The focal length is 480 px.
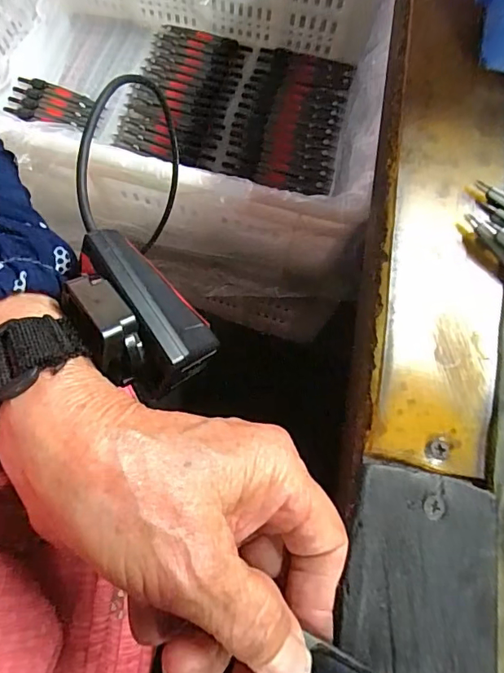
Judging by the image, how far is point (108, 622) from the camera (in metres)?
0.249

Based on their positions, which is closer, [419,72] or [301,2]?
[419,72]

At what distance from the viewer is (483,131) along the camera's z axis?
0.787ft

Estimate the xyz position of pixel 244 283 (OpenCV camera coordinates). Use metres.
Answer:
(-0.011, -0.058, 0.453)

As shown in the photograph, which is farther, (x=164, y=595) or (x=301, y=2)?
(x=301, y=2)

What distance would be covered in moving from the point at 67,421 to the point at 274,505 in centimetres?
7.3

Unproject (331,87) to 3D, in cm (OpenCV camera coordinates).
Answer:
(10.1, -32.9, 57.6)

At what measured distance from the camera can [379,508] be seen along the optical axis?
196 mm

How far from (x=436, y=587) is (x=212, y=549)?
87 mm

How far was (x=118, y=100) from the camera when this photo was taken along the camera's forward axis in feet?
1.823

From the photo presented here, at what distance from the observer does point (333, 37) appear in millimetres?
557

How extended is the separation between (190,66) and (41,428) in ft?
1.912

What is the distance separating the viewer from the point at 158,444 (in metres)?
0.155

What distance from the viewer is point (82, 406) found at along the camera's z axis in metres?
0.154

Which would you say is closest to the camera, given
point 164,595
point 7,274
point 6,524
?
point 164,595

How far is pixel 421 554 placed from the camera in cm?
19.4

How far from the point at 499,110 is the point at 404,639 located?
23.8 centimetres

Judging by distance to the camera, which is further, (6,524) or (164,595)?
(6,524)

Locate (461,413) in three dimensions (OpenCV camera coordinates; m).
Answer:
(0.082, 0.026, 0.212)

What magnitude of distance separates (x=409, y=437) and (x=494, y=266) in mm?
88

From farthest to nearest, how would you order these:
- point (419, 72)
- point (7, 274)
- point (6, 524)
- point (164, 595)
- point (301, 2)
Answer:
point (301, 2)
point (419, 72)
point (6, 524)
point (7, 274)
point (164, 595)

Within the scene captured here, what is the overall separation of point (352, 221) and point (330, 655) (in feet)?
0.868

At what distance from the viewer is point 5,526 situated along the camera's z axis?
201 mm
